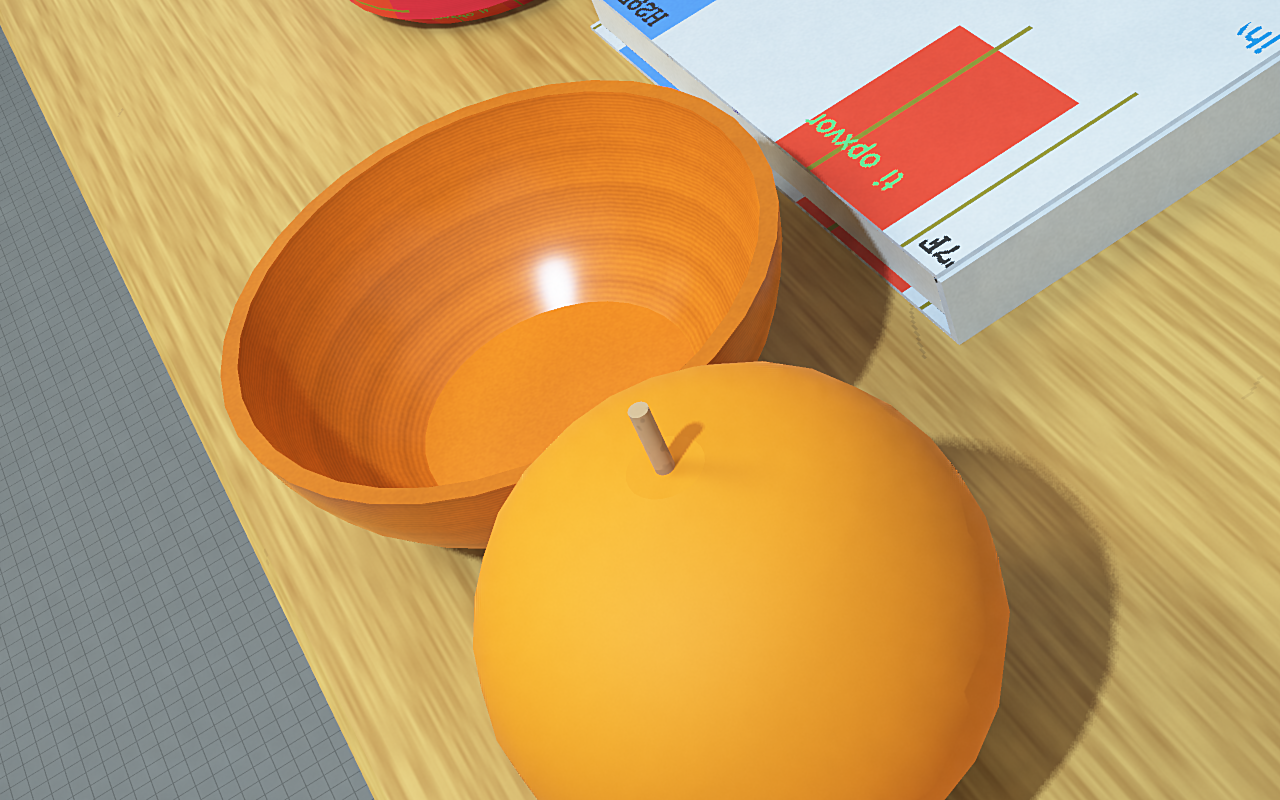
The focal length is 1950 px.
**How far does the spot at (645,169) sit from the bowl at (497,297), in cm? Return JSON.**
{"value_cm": 3.6}

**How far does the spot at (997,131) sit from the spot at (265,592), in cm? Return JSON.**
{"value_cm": 140.0}

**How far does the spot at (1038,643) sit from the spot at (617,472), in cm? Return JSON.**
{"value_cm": 7.5}

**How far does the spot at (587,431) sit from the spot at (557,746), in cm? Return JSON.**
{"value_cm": 3.9}

